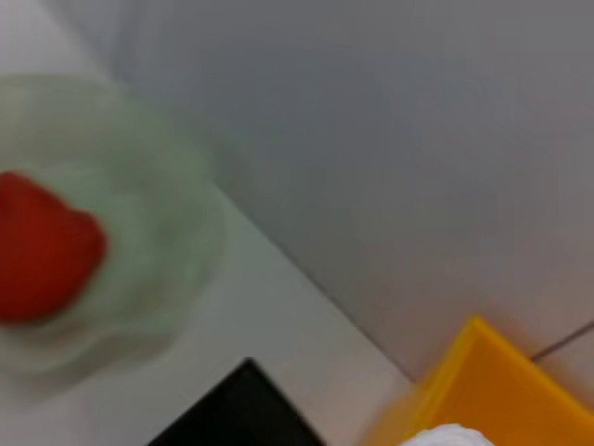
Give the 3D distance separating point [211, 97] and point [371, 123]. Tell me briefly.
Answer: 14.4 centimetres
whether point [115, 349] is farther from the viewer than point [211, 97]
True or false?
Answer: False
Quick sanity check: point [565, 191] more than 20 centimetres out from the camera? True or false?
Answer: True
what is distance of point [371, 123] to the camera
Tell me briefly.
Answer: Around 34.4 centimetres.
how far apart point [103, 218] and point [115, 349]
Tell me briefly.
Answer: 9.9 centimetres or so.
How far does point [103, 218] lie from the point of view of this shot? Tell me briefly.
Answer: I'd estimate 40.8 centimetres.
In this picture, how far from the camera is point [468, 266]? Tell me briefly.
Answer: Looks like 34.7 centimetres.
